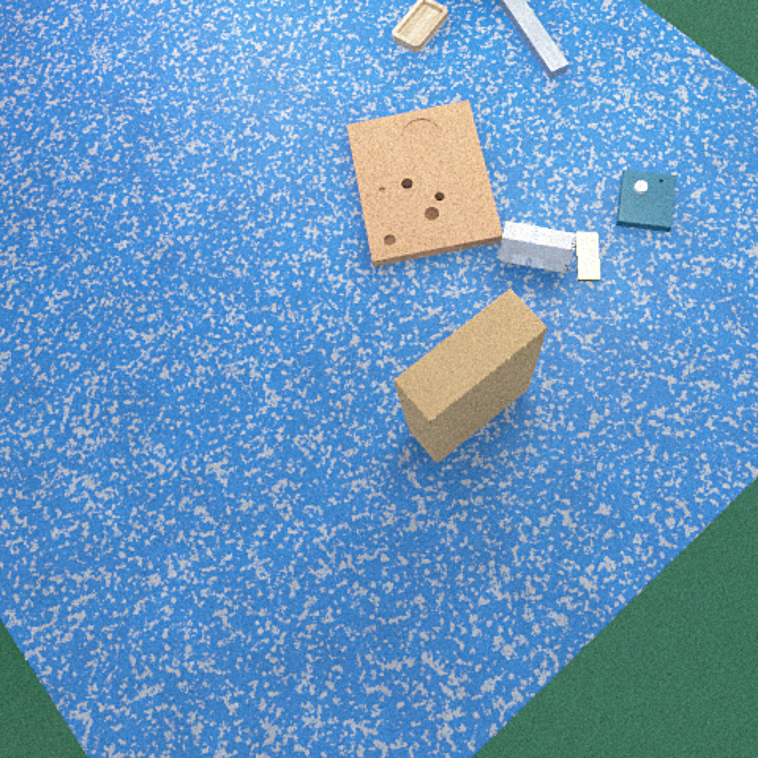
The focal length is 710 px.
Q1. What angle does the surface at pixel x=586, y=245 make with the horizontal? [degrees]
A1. 1

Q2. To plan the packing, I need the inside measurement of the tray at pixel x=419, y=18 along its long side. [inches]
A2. 3

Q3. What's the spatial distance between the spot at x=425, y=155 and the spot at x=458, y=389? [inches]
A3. 17

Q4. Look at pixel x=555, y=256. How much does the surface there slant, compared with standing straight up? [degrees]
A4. 0

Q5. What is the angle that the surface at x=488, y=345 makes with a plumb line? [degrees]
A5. 90

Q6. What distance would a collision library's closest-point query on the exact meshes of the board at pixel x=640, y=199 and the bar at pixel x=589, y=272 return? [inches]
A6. 1

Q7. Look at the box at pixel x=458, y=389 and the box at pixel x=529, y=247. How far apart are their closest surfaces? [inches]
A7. 5

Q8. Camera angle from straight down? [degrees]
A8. 18

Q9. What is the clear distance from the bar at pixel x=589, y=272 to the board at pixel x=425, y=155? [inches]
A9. 4

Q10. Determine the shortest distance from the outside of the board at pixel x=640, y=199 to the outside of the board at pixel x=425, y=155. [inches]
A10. 6

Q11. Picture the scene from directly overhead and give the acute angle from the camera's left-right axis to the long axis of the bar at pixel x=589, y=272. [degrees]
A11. 88

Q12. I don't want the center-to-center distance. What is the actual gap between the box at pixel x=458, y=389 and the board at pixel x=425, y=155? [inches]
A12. 6

